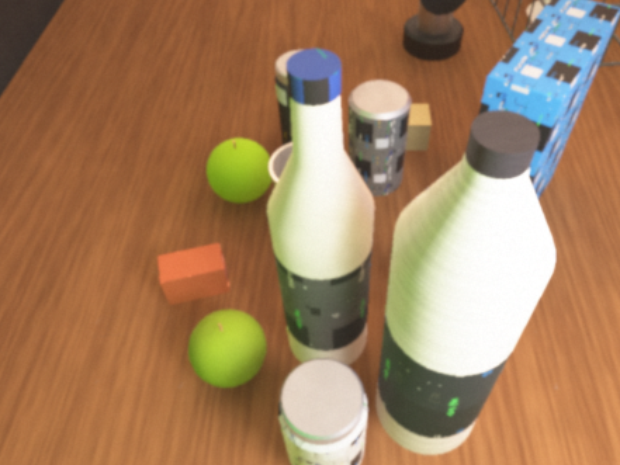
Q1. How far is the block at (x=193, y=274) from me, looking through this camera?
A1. ~52.9 cm

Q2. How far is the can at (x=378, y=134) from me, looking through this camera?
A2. ~56.1 cm

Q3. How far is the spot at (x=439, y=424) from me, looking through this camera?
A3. ~39.4 cm

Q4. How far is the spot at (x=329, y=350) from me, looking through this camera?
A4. ~46.9 cm

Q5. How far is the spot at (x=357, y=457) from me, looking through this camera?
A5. ~41.5 cm

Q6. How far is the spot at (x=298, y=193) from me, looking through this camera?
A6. ~34.4 cm

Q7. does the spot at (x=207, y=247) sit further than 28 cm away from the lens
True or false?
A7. True

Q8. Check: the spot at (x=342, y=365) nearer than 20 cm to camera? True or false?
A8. False

